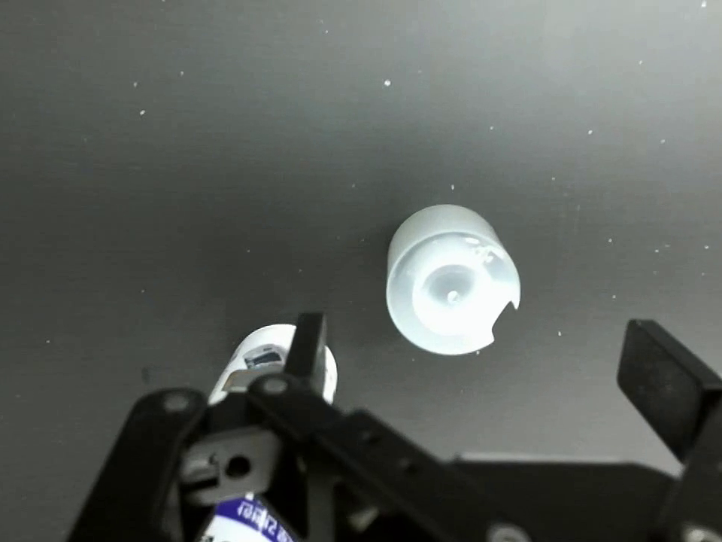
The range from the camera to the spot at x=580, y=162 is 0.270 m.
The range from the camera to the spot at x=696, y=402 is 0.123 m.
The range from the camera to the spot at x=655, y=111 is 0.260 m.
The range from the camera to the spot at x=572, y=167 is 0.271 m.
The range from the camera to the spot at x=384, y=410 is 0.327 m.
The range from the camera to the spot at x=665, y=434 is 0.135 m.
